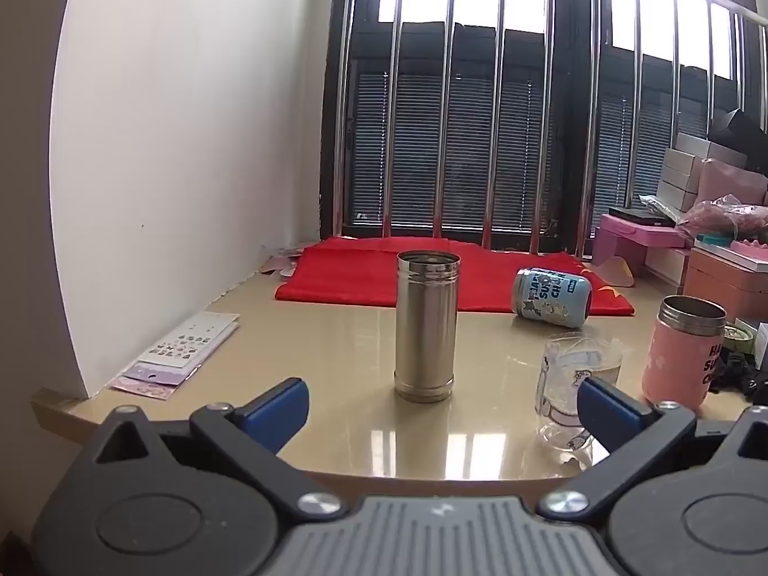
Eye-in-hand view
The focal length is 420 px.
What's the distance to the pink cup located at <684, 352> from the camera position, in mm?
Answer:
383 millimetres
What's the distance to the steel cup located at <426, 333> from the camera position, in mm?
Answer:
410 millimetres
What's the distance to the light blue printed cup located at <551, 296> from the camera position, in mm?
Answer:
625 millimetres
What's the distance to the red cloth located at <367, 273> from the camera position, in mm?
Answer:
807 millimetres
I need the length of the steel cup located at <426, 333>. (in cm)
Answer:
15.8 centimetres
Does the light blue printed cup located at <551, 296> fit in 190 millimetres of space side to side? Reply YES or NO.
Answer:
YES
